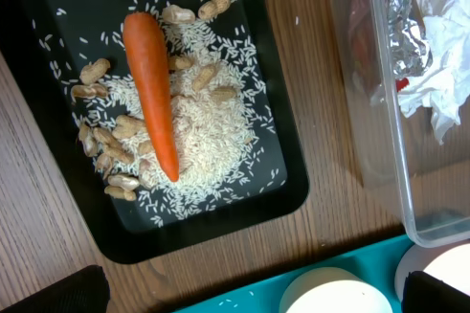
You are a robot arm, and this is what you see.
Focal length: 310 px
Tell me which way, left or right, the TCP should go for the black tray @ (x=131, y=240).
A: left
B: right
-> A
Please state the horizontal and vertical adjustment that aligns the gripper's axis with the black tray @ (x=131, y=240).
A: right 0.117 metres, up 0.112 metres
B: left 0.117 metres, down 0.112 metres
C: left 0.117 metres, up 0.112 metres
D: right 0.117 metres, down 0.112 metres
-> B
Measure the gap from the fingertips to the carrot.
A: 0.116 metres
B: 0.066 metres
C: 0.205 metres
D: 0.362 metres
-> C
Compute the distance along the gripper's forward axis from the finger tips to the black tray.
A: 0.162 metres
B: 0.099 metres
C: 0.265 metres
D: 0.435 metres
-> A
